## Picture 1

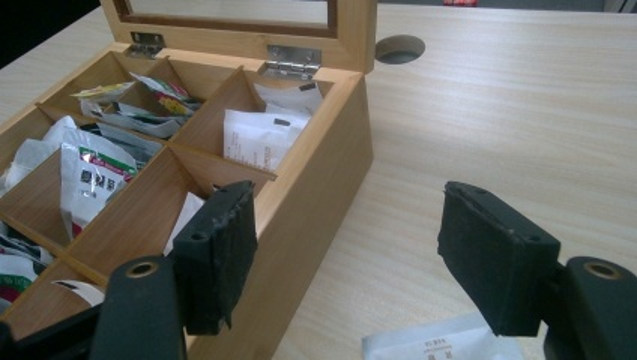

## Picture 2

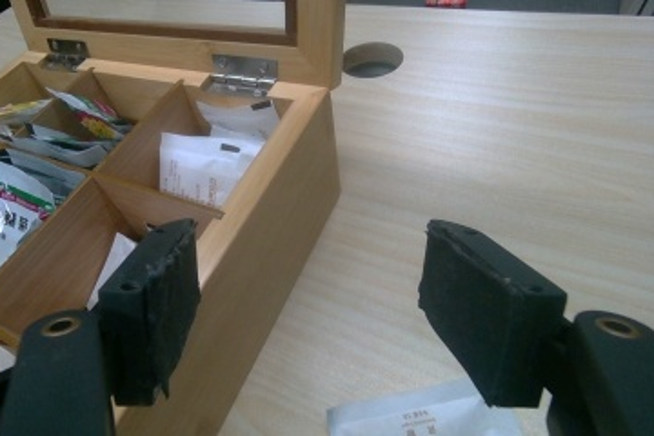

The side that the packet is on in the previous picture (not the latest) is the right.
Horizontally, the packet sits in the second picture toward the right.
